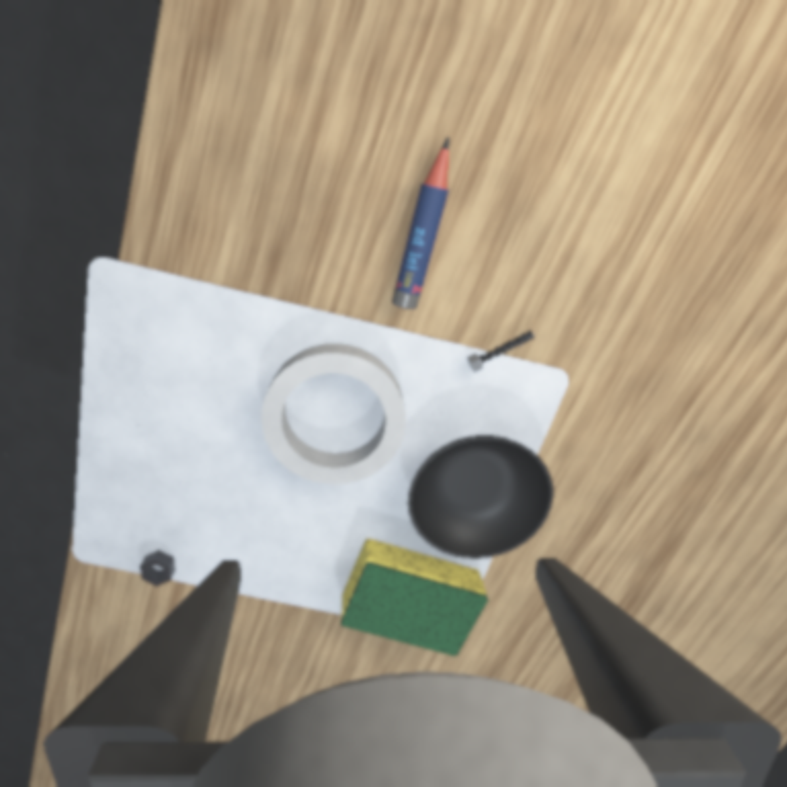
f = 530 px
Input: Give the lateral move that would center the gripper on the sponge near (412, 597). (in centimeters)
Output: 4.3 cm to the right, roughly.
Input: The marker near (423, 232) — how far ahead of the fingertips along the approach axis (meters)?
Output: Roughly 0.248 m ahead of the tips.
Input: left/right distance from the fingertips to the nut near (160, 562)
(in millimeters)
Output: I'd say 167 mm to the left.
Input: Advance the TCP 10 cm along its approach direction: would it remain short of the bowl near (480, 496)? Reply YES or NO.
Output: YES
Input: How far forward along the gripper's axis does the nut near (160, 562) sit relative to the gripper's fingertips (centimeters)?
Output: Approximately 25.4 cm.
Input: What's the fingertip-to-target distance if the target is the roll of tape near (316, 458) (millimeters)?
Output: I estimate 277 mm.
